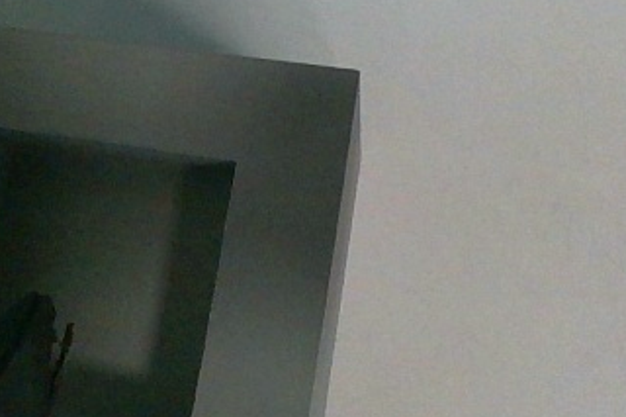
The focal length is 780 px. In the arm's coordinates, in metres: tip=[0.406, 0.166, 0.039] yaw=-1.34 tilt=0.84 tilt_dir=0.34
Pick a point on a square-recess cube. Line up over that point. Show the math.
Square-recess cube: pixel (265, 273)
Spot straight below the gripper: (343, 321)
Error right in the image ≈ -0.014 m
Error up in the image ≈ 0.009 m
Image right, in the arm's axes = (cos(yaw), sin(yaw)) = (cos(-1.34), sin(-1.34)) = (0.229, -0.973)
Image up, in the arm's axes = (-sin(yaw), cos(yaw)) = (0.973, 0.229)
Move = error right * image right + error up * image up = -0.014 * (0.229, -0.973) + 0.009 * (0.973, 0.229) = (0.006, 0.016) m
New position = tip + move = (0.406, 0.166) + (0.006, 0.016) = (0.412, 0.182) m
Distance to move = sqrt(0.006^2 + 0.016^2) = 0.017 m
Lined up already (within 0.02 m)? 0.017 < 0.02, so yes
